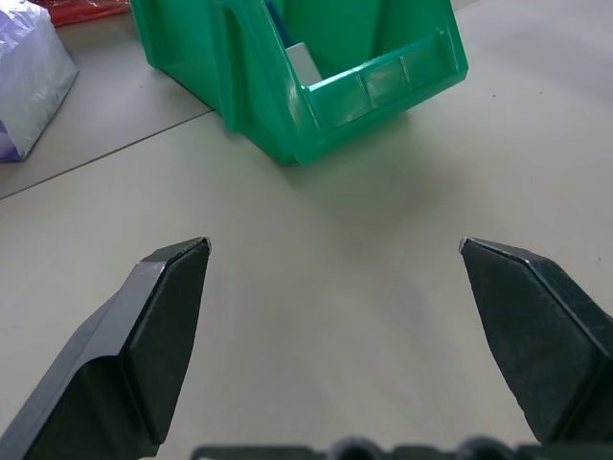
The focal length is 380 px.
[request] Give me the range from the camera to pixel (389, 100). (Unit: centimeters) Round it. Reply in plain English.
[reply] Pixel (389, 100) sits about 18 cm away.
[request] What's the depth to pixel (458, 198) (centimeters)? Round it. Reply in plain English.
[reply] That's 19 cm.
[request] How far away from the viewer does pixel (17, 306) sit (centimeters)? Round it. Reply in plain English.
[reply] Maybe 14 cm.
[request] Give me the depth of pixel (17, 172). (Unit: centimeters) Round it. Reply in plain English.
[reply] It's 19 cm away.
